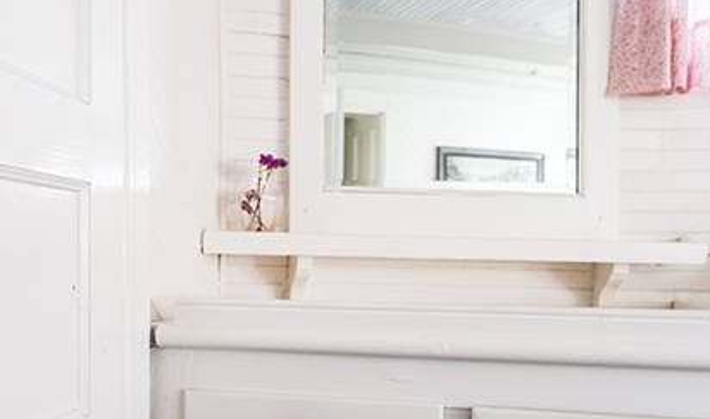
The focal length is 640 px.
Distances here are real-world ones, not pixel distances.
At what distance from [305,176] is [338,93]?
0.69 feet

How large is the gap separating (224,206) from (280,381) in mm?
619

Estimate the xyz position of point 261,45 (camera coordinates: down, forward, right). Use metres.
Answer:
(-0.40, 1.57, -0.23)

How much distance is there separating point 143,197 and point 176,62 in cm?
39

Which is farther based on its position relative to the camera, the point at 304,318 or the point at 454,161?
the point at 454,161

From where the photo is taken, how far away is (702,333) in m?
1.01

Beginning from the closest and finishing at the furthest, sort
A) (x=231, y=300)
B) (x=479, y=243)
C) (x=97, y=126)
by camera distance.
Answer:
1. (x=97, y=126)
2. (x=231, y=300)
3. (x=479, y=243)

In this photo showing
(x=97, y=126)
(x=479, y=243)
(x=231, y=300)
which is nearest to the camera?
(x=97, y=126)

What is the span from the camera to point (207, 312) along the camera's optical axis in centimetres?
105

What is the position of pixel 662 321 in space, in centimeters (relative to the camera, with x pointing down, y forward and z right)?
(17, 102, 45)

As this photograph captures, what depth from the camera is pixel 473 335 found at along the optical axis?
1.02m

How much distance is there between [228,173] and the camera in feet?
5.06

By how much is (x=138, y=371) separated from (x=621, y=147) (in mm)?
1226

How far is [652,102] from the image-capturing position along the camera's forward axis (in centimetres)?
163

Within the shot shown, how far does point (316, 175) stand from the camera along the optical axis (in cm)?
154

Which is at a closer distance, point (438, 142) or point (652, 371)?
point (652, 371)

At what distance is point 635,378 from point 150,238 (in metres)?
0.80

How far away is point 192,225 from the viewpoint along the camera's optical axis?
4.51 ft

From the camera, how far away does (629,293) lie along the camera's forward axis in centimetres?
161

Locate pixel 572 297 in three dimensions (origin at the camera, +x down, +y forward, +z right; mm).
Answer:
(213, 1610, 509)

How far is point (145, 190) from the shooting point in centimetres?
103

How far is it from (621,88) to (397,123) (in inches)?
20.0

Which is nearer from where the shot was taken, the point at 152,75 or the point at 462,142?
the point at 152,75
